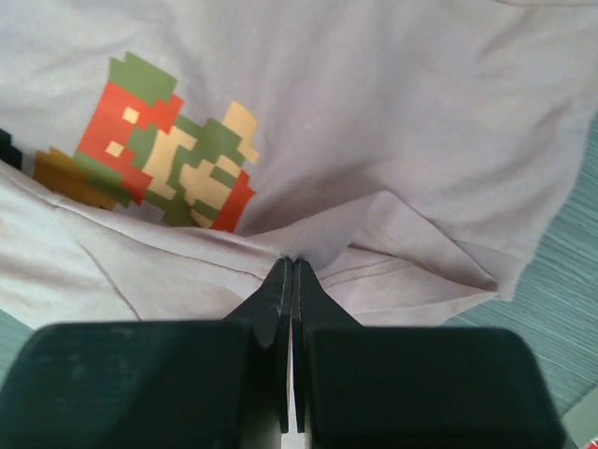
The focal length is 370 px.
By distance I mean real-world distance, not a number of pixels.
[INFO] dist pixel x=279, y=102 to pixel x=381, y=295: 11.2 cm
[INFO] camera range to pixel x=562, y=254: 19.6 cm
[INFO] depth to pixel x=578, y=397: 22.2 cm
[INFO] pixel x=279, y=102 observed depth: 18.0 cm
[INFO] camera-to-pixel x=381, y=295 distance: 19.5 cm
[INFO] pixel x=73, y=113 range from camera: 19.2 cm
[INFO] pixel x=561, y=53 z-depth: 16.2 cm
